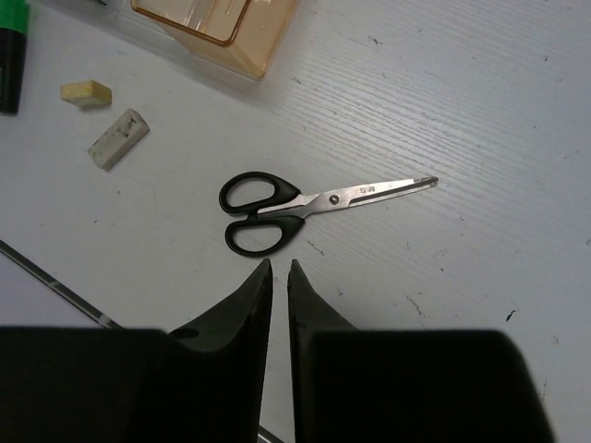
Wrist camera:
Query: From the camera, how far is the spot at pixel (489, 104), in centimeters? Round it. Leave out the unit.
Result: 24
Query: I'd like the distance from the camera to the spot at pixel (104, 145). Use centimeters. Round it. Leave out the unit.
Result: 30
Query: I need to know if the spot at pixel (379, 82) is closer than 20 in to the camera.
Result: yep
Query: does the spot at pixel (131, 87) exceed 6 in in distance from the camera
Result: yep
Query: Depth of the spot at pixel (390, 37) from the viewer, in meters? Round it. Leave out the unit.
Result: 0.25
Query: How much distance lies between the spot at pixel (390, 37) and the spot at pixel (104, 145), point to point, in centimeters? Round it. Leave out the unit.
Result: 24
